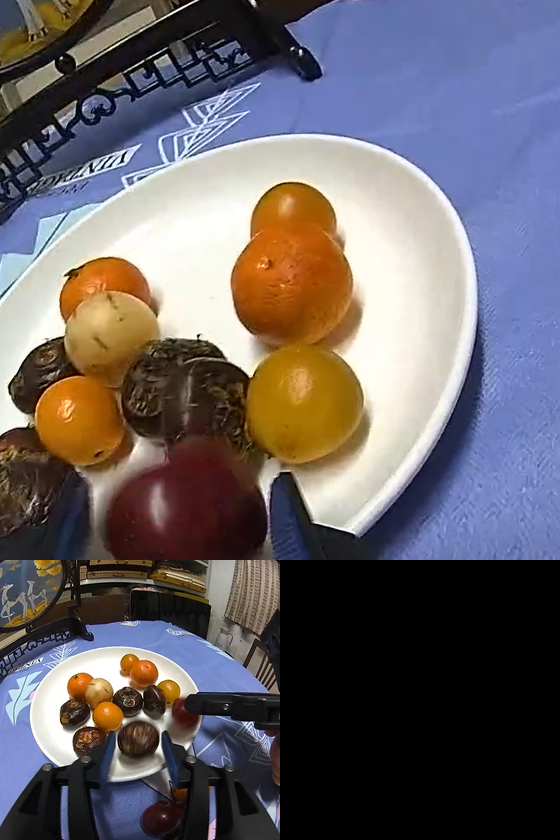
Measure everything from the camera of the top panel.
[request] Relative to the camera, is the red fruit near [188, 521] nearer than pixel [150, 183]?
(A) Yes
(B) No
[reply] A
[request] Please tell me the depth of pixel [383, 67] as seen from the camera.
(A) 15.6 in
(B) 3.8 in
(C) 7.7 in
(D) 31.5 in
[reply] A
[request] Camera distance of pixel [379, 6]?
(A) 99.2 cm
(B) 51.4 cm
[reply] B
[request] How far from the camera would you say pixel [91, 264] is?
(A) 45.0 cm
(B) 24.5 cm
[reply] B
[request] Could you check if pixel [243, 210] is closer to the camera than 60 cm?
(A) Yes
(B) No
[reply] A
